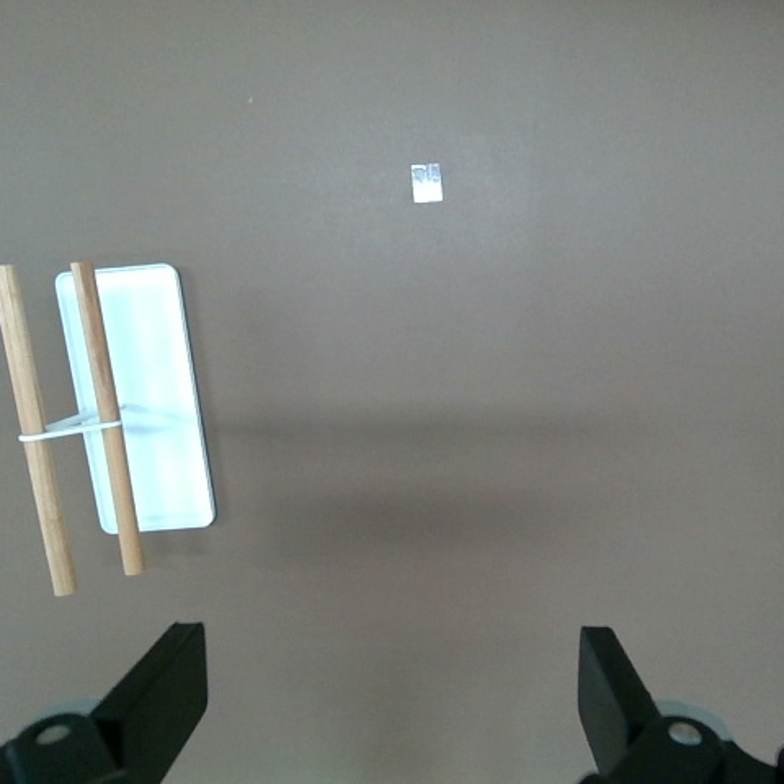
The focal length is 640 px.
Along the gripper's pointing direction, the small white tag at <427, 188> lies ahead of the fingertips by 39.4 cm.
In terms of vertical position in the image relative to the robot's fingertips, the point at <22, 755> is further down.
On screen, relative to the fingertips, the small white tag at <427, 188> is higher.
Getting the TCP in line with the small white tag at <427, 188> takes 0.3 cm to the right and 20.8 cm up.
